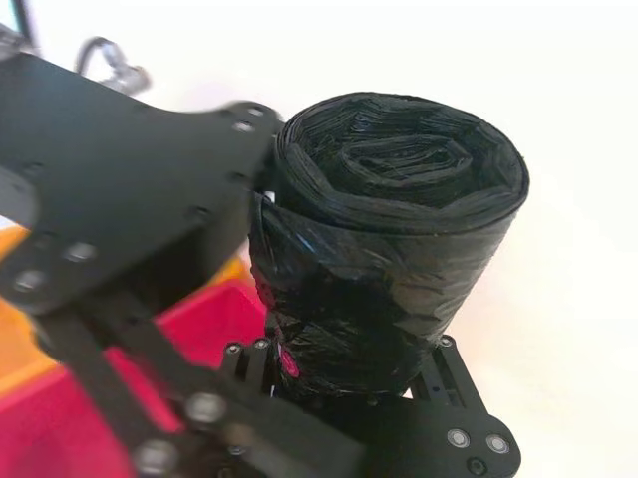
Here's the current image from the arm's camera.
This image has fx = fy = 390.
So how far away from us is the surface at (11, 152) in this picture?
~96 millimetres.
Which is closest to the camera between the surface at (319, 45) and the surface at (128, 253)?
The surface at (128, 253).
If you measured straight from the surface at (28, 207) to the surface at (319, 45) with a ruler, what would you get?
~227 millimetres.
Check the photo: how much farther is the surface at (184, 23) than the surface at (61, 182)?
~267 millimetres.
